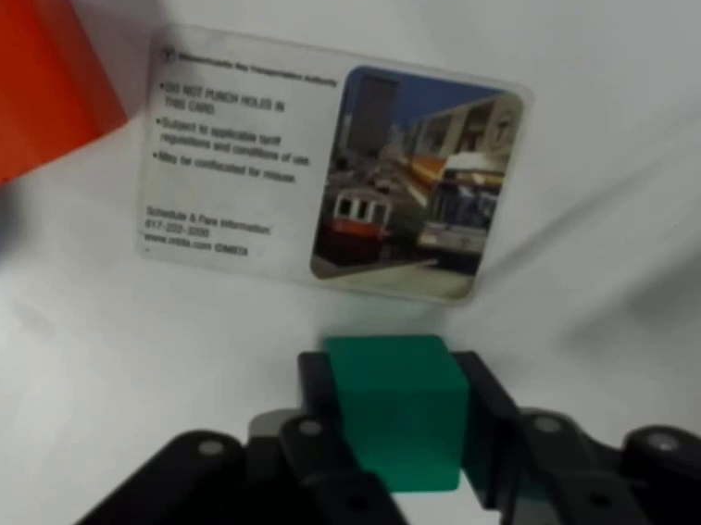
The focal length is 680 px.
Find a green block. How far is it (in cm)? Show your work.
Position in the image: (401, 383)
Edges: (395, 337), (398, 491)
Apparent span = √((398 − 395)² + (491 − 337)²) = 154 px
Real span ≈ 3.7 cm
Depth = focal length × real span ÷ apparent span = 680 × 3.7 ÷ 154 = 16.3 cm
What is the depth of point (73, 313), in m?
0.17
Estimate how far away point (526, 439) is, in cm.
12.2
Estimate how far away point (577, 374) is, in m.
0.18
